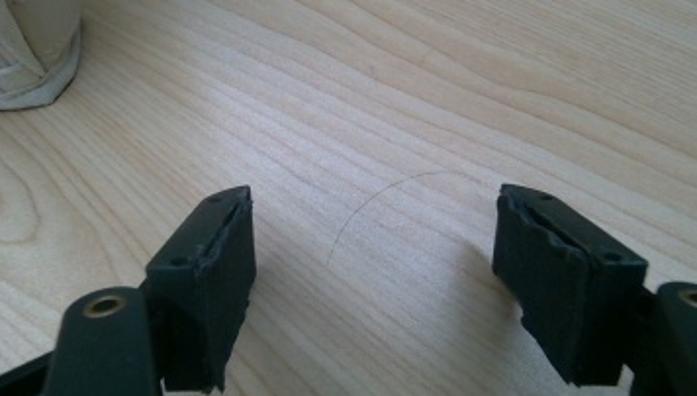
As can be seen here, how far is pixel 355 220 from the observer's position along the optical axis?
0.117m

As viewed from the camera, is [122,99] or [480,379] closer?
[480,379]

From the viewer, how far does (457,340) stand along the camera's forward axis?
0.103 meters

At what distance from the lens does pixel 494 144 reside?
0.131 metres

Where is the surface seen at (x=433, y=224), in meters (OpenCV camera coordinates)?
(0.023, 0.007, 0.117)

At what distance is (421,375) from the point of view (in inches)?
3.89

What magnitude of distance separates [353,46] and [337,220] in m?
0.070

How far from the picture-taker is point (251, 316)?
0.103 m

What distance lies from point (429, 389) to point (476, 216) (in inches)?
1.85

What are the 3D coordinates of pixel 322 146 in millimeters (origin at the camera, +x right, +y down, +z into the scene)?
(-8, -16, 129)

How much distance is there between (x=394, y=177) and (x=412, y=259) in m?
0.025

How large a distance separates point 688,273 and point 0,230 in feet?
0.598

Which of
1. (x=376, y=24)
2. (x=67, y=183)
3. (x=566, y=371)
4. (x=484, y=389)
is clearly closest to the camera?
(x=566, y=371)

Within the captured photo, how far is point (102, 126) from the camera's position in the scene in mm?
129

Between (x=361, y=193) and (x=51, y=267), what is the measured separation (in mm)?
83

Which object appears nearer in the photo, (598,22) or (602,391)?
(602,391)

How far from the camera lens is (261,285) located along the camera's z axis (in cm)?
10.7

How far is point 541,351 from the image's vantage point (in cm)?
10.2

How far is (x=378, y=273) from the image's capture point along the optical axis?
0.361 ft

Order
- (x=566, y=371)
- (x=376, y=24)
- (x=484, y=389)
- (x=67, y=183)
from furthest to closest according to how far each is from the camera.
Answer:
(x=376, y=24) → (x=67, y=183) → (x=484, y=389) → (x=566, y=371)

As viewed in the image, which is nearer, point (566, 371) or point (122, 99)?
point (566, 371)

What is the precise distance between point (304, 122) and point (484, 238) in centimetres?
6.4

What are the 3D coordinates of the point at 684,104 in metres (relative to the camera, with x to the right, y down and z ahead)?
(0.112, -0.031, 0.142)
